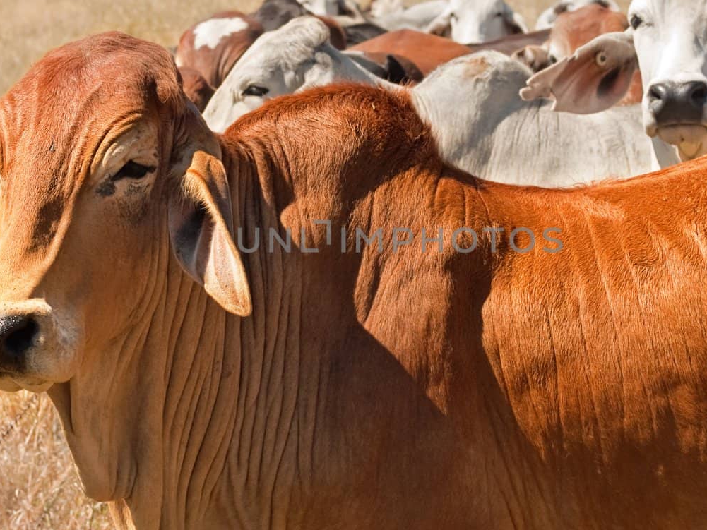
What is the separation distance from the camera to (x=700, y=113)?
1048 cm

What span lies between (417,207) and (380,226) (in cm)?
11

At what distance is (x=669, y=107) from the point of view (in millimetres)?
10507

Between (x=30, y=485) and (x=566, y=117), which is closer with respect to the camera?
(x=30, y=485)

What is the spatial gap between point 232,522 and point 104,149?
925mm

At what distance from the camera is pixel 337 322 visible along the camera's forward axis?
6.07m

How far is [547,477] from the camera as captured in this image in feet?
19.9

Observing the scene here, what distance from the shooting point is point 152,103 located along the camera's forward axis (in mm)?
5774

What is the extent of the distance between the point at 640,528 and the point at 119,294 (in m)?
1.32

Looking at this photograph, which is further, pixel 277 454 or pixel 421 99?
pixel 421 99

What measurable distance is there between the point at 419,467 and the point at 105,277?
0.79 metres

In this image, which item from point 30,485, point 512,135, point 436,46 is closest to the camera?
point 30,485

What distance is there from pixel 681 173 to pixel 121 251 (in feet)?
5.53

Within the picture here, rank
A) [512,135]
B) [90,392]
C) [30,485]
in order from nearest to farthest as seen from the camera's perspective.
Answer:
[90,392], [30,485], [512,135]

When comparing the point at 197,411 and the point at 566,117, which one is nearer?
the point at 197,411

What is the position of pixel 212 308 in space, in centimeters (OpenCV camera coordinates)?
(-32, 10, 610)

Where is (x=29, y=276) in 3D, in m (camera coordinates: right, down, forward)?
(-0.64, 0.02, 5.35)

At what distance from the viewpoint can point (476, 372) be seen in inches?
236

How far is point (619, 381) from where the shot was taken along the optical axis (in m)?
6.08

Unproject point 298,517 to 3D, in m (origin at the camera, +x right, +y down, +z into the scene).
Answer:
(-0.12, 0.55, 5.82)

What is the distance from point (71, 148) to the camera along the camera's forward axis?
219 inches

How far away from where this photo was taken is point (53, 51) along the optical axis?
6062 millimetres

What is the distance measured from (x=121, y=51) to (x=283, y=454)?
3.14 feet
